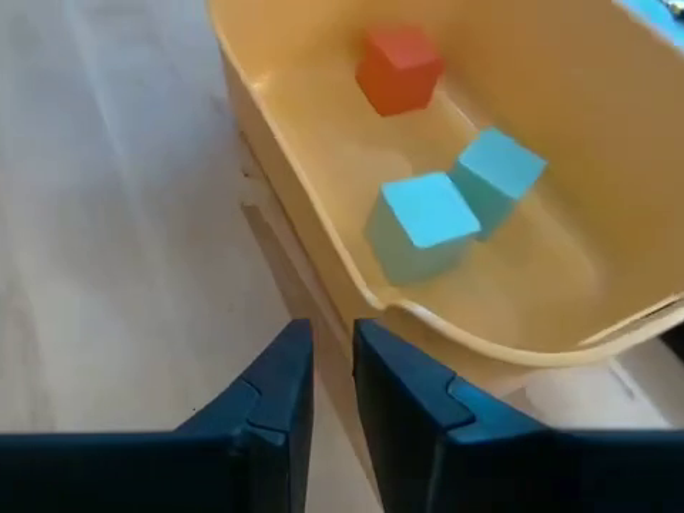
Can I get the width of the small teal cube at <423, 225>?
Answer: 4 centimeters
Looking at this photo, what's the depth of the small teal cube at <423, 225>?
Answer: 17 centimeters
